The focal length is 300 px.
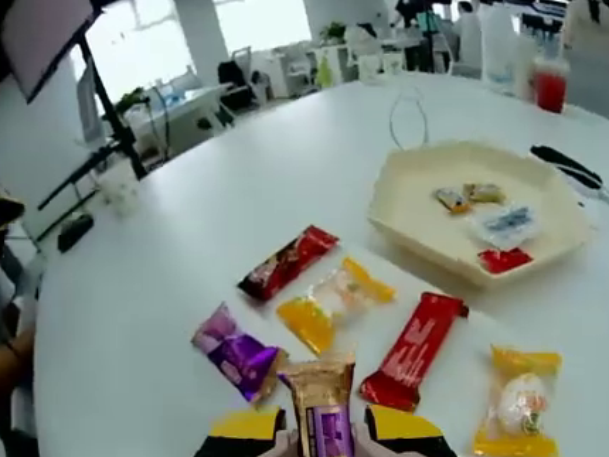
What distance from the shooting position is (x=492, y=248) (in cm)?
20.7

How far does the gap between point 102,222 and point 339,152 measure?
1.507 feet

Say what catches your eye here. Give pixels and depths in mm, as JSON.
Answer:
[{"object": "cream tray", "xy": [404, 187], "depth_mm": 304}, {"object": "red bar", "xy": [421, 347], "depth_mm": 159}, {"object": "red packet", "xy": [286, 262], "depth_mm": 247}, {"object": "yellow packet", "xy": [517, 403], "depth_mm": 109}, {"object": "purple packet", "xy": [237, 354], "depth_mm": 184}, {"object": "orange packet", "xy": [333, 303], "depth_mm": 194}]

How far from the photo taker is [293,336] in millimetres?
203

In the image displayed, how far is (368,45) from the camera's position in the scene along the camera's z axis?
2.868 m

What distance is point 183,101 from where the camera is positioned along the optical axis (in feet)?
6.422

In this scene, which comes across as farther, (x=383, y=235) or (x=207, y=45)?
(x=207, y=45)

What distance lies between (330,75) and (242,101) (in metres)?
1.984

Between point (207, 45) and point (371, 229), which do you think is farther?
point (207, 45)

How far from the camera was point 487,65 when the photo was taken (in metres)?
0.586

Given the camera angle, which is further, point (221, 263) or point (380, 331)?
point (221, 263)

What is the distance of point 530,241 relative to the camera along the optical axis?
0.642 feet

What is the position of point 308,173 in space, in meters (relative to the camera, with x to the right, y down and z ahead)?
(0.004, -0.074, 0.399)

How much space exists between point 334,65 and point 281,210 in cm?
375.6

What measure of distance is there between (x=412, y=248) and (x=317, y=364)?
13.2cm

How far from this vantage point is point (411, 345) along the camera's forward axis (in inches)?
6.38

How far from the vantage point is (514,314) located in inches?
6.58

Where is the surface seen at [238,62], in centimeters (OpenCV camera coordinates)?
(-58.3, -144.6, 227.1)
